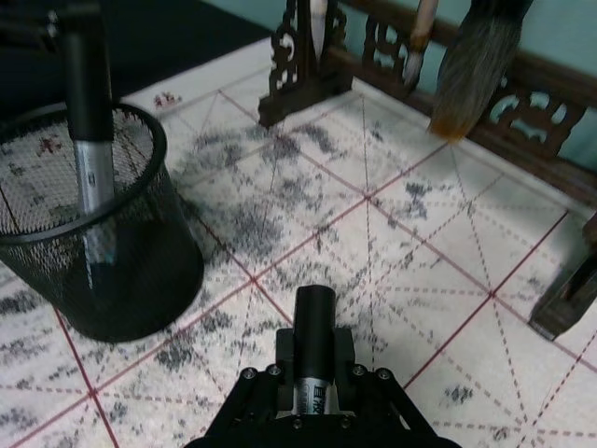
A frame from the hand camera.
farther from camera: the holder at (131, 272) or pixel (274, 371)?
The holder at (131, 272).

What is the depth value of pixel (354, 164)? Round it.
29 cm.

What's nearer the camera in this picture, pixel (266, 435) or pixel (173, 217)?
Pixel (266, 435).

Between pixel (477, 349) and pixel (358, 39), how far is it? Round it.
31 cm.

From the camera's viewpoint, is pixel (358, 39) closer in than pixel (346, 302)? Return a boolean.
False

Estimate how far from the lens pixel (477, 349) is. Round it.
19 cm.

